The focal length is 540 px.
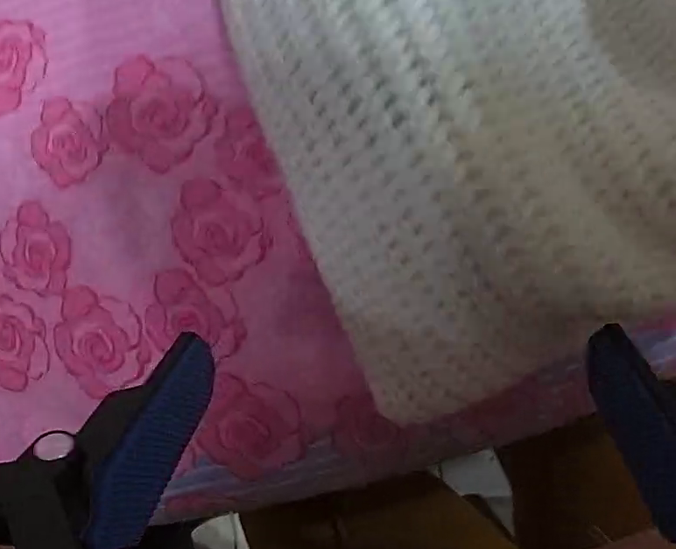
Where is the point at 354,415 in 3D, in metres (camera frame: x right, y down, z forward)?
(0.005, 0.046, 0.170)

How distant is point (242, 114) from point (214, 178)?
0.023 m

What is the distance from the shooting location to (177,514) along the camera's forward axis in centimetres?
17.6

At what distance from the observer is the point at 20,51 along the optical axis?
0.537ft

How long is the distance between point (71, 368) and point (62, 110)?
8.8cm

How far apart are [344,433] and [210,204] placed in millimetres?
85

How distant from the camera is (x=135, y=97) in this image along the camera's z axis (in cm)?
16.7

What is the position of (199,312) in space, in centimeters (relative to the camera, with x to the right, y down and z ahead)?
(-4.4, 1.3, 16.9)

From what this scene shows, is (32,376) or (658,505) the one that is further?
(32,376)

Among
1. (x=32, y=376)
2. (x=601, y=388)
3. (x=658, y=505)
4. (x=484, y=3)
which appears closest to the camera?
(x=658, y=505)

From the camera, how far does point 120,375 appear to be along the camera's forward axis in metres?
0.166

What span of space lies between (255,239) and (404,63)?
7.5 centimetres

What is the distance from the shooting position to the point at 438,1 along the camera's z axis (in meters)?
0.122

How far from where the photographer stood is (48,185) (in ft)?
0.544

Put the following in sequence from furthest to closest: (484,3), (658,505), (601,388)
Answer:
(484,3) → (601,388) → (658,505)

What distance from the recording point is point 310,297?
0.560ft

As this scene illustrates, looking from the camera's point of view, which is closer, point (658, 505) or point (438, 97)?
point (658, 505)

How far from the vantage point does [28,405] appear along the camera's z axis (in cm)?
16.4

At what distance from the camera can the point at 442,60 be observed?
0.406 feet

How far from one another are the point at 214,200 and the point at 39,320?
76mm

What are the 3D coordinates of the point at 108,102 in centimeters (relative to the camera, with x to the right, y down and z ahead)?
(-8.0, -5.6, 16.7)

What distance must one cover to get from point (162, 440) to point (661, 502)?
0.088 m

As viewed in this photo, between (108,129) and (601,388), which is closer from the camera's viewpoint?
(601,388)
